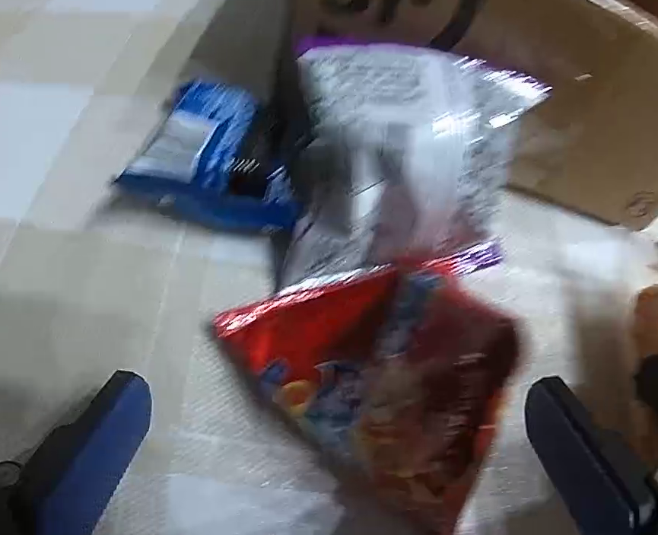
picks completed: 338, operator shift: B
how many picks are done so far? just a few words 338 picks
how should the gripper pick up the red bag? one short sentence Pinch it gently so the contents don't get crushed.
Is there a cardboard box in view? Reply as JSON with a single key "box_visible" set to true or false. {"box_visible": true}
What's the depth of the blue packet seen at [205, 163] in this frame? 15.8 centimeters.
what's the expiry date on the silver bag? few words Can't tell from the photo.
